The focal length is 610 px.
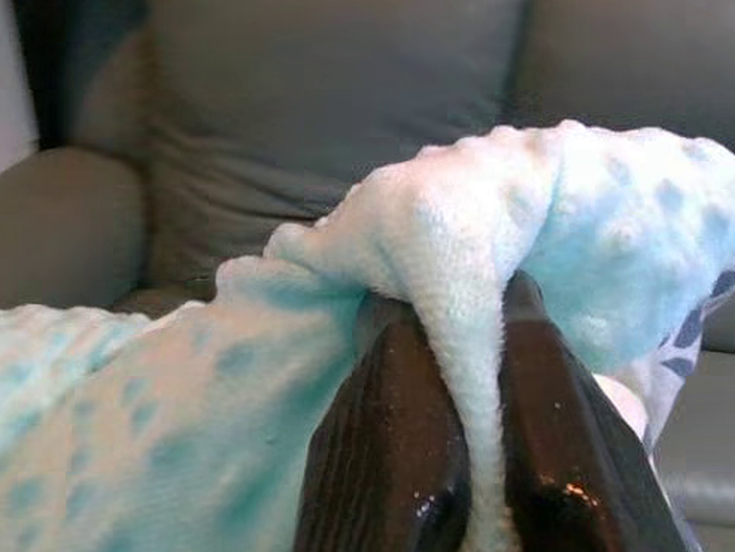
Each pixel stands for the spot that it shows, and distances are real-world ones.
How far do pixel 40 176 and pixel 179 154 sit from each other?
7.95 inches

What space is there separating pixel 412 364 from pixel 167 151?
959 millimetres

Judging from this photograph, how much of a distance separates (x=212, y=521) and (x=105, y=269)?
88.6 centimetres

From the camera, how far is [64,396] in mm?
147

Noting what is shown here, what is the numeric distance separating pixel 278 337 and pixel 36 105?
3.503 ft

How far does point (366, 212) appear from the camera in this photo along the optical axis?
0.300ft

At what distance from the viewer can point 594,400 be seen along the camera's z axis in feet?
0.215

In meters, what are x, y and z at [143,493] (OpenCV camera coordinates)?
(-0.034, 0.033, 0.096)

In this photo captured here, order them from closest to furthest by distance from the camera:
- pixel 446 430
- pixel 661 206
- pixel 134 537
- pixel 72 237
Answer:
pixel 446 430 → pixel 134 537 → pixel 661 206 → pixel 72 237

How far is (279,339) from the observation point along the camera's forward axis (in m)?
0.107

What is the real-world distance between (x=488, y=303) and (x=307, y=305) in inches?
1.72

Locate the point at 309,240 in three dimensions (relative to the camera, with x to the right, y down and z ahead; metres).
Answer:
(-0.010, -0.006, 0.110)

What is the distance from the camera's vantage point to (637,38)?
857 millimetres

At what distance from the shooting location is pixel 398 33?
2.822ft

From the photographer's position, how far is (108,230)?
0.923 meters

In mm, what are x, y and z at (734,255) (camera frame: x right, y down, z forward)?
(84, -5, 135)

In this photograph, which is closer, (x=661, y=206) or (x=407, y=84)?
(x=661, y=206)

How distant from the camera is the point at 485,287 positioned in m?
0.073

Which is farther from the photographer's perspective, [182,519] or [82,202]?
[82,202]

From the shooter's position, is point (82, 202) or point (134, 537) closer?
point (134, 537)

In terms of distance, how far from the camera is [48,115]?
1016 millimetres

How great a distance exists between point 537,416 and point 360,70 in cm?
86.8

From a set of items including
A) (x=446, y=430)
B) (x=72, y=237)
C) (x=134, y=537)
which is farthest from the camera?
(x=72, y=237)
